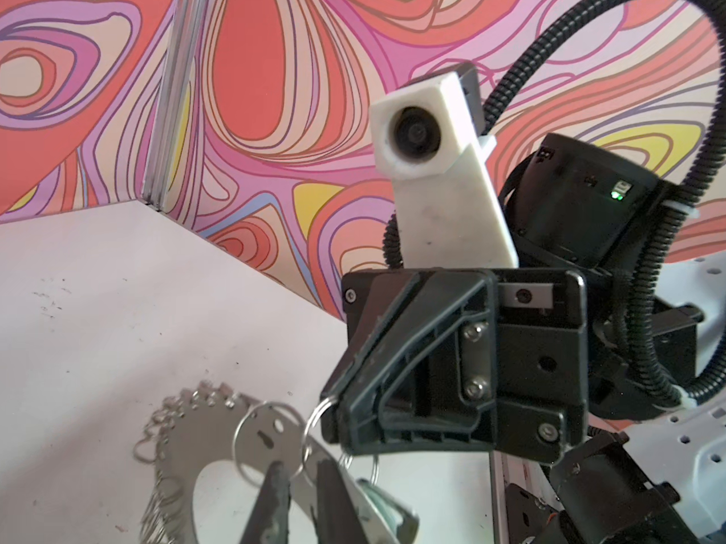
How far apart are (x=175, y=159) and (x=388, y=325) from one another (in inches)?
29.34

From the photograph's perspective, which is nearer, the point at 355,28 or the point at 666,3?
the point at 666,3

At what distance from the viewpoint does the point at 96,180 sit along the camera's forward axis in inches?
24.43

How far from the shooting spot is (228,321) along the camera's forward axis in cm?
51.3

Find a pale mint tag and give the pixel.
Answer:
(388,514)

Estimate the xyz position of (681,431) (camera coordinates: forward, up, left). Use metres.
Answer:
(0.351, -0.119, -0.248)

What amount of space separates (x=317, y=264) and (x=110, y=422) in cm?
44.8

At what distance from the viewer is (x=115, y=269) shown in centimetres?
49.3

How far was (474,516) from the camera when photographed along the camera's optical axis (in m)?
0.433

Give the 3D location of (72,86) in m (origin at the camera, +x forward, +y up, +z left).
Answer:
(0.514, 0.264, 0.440)

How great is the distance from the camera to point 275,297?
2.037 ft

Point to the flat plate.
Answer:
(190, 453)

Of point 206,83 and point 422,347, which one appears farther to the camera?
point 206,83

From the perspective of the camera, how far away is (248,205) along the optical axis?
2.365ft

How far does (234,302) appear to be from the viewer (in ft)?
1.824

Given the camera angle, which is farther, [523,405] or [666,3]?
[666,3]

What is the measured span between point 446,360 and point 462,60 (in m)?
0.531

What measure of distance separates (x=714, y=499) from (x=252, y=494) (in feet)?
1.169

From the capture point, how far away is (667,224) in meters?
0.170
